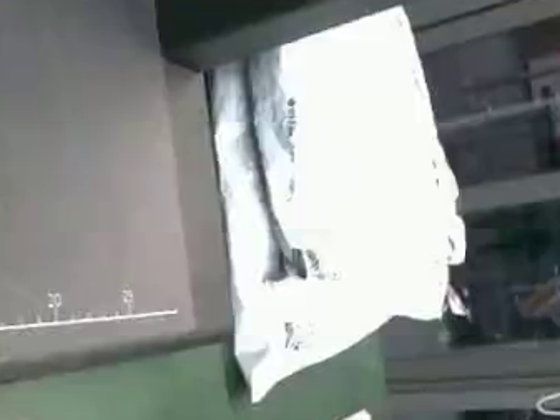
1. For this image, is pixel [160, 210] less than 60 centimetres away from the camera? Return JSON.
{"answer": true}
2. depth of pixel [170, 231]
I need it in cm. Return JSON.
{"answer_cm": 35.6}
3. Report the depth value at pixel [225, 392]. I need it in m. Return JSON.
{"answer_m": 0.450}
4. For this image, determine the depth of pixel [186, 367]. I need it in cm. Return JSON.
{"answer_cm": 41.4}
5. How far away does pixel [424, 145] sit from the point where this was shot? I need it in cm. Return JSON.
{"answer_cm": 60.0}
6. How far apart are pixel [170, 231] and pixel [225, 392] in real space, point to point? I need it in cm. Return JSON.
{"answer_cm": 14.3}
